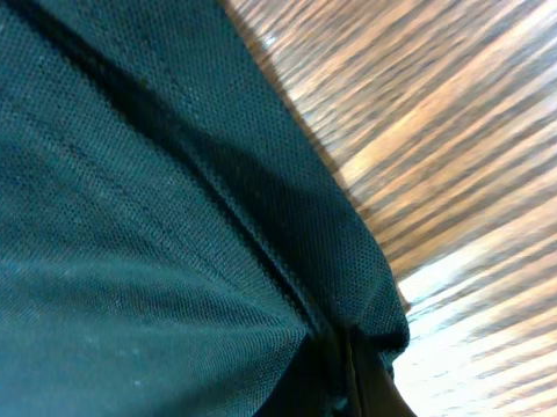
Left of the end effector or right of it, where's the fabric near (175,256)? Left.
Along the gripper's forward direction, how far do the fingertips have left to the fabric? 0.5 cm.
In the camera's picture, would you move the gripper up or down to point at the fabric? Up.
